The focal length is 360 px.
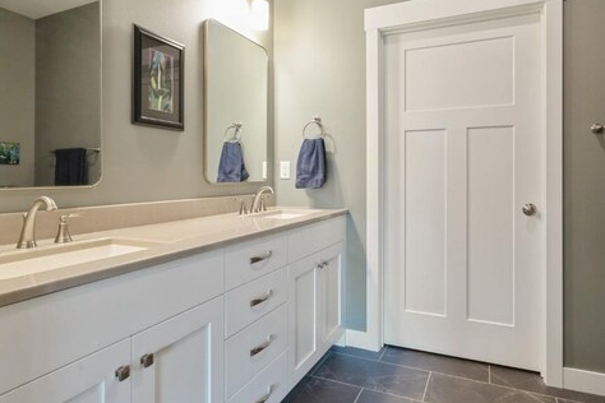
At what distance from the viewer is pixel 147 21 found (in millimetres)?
1586

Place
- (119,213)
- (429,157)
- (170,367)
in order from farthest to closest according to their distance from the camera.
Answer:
(429,157) > (119,213) > (170,367)

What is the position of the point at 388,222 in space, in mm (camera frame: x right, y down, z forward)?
(550, 127, 2289)

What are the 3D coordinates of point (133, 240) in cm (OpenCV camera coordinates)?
(-56, 13, 127)

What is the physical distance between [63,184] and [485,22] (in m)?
2.19

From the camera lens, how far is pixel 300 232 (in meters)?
1.74

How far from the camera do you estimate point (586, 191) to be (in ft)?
5.70

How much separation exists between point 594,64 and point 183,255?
2.04 metres

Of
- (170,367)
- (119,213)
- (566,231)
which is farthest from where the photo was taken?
(566,231)

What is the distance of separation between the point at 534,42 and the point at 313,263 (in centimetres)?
166

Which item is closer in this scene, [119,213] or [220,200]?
[119,213]

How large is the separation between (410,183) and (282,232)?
1009mm

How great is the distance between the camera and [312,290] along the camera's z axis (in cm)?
187

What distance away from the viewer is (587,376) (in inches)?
70.5

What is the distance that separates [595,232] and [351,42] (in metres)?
1.69

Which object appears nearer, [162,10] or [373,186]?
[162,10]

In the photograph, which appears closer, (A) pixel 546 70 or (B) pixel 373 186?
(A) pixel 546 70

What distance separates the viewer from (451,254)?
2134 millimetres

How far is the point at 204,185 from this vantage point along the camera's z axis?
1.98 metres

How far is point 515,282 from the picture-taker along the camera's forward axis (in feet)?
6.55

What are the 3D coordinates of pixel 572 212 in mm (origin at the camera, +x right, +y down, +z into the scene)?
(1366, 52, 1773)

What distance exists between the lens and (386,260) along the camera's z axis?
2.30 metres

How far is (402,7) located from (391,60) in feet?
1.01
